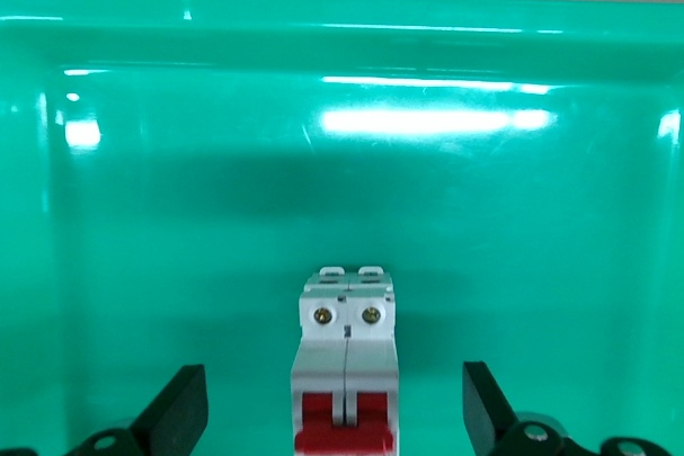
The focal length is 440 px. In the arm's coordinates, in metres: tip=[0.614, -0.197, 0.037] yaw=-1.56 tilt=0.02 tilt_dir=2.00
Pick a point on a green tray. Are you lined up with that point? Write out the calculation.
Green tray: at (206, 148)
Spot straight below the gripper: (334, 370)
Gap right in the image ≈ -0.059 m
Gap up in the image ≈ 0.085 m
Image right, in the arm's axes = (cos(yaw), sin(yaw)) = (cos(-1.56), sin(-1.56)) = (0.011, -1.000)
Image up, in the arm's axes = (-sin(yaw), cos(yaw)) = (1.000, 0.011)
Move = gap right * image right + gap up * image up = -0.059 * (0.011, -1.000) + 0.085 * (1.000, 0.011) = (0.084, 0.060) m
Goal = tip + move = (0.614, -0.197) + (0.084, 0.060) = (0.698, -0.137) m
Length of the move = sqrt(0.084^2 + 0.060^2) = 0.103 m
Lined up (within 0.02 m)? 0.103 >= 0.02, so no
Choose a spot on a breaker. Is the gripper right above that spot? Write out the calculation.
Breaker: at (344, 374)
Spot straight below the gripper: (334, 370)
Gap right in the image ≈ 0.004 m
Gap up in the image ≈ 0.008 m
Image right, in the arm's axes = (cos(yaw), sin(yaw)) = (cos(-1.56), sin(-1.56)) = (0.011, -1.000)
Image up, in the arm's axes = (-sin(yaw), cos(yaw)) = (1.000, 0.011)
Move = gap right * image right + gap up * image up = 0.004 * (0.011, -1.000) + 0.008 * (1.000, 0.011) = (0.008, -0.004) m
Goal = tip + move = (0.614, -0.197) + (0.008, -0.004) = (0.622, -0.201) m
Length of the move = sqrt(0.008^2 + (-0.004)^2) = 0.009 m
Lined up (within 0.02 m)? 0.009 < 0.02, so yes
